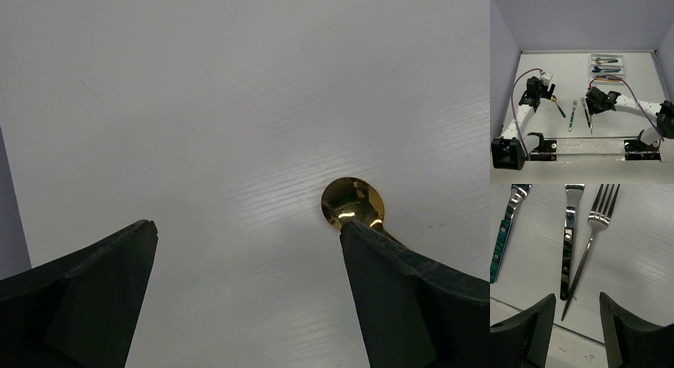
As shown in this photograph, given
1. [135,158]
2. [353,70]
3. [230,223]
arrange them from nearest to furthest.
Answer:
1. [353,70]
2. [230,223]
3. [135,158]

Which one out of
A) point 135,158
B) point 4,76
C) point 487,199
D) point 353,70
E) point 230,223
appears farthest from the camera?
point 4,76

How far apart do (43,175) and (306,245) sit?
26.5 centimetres

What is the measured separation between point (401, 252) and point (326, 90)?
18.8 centimetres

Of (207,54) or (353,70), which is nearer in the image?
(353,70)

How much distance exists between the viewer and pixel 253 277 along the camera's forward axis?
0.272 m

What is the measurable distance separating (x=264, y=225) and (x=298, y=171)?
5.0cm

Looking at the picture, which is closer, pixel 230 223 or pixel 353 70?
pixel 353 70

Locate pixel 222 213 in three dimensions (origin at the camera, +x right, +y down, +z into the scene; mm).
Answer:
(-18, 24, 283)

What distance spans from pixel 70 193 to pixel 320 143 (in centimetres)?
23.9

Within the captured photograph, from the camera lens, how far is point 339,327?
249 millimetres

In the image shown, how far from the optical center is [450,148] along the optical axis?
23.2 centimetres

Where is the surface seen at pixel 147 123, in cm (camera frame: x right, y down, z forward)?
(-8.6, -5.4, 31.0)

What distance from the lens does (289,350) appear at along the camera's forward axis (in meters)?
0.260

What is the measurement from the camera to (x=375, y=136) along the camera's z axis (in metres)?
0.248

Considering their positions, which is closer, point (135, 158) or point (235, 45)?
point (235, 45)

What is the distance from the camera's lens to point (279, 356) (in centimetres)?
26.2

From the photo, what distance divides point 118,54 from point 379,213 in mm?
269

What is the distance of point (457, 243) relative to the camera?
22.7cm

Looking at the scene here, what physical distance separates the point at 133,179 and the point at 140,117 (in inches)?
2.19

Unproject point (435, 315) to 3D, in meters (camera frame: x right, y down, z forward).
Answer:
(0.039, 0.027, 0.068)

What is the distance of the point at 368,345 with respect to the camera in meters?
0.111

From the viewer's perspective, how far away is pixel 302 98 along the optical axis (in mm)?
267
